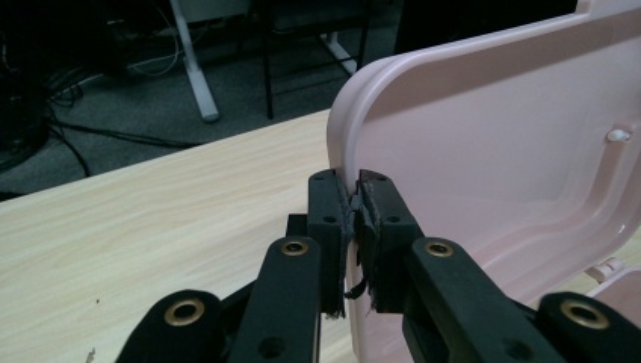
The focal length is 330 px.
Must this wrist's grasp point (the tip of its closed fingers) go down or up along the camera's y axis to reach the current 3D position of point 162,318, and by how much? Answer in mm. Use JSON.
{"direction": "down", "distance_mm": 16}

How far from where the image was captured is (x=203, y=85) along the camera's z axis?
1.495m

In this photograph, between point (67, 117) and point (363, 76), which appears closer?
point (363, 76)

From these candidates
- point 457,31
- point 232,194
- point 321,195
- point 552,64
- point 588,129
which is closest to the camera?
point 321,195

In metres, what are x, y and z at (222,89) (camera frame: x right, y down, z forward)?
(-0.455, -0.428, 1.528)

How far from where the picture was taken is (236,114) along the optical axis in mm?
1431

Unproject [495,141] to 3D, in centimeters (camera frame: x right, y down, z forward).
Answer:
(9.6, -2.2, 18.0)

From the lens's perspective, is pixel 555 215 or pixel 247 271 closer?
pixel 555 215

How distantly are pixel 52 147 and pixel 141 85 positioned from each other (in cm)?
46.0

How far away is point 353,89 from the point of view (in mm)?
116

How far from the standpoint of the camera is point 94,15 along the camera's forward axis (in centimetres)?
113.4

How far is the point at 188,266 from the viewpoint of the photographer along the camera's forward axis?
337 millimetres

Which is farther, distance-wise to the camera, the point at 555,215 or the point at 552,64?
the point at 555,215

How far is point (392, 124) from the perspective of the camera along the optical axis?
0.144 meters

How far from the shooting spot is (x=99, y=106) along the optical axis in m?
1.415

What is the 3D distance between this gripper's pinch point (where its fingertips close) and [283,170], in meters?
0.318

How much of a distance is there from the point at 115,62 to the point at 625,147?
153.5 cm

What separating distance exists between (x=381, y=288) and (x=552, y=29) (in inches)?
5.98

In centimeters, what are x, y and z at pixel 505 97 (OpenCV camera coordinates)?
(9.9, -4.5, 17.4)

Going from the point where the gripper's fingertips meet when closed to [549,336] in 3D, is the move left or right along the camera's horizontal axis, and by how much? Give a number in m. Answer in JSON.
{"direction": "right", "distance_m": 0.030}

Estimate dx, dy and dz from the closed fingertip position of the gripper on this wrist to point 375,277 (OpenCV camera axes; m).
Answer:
(0.004, 0.016, -0.032)

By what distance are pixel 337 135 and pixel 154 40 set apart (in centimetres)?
202.0

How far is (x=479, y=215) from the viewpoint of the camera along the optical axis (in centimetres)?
19.3

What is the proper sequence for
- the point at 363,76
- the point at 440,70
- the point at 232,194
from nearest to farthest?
the point at 363,76, the point at 440,70, the point at 232,194

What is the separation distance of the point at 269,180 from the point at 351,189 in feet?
1.015

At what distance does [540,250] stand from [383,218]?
18.6cm

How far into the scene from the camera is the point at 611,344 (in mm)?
51
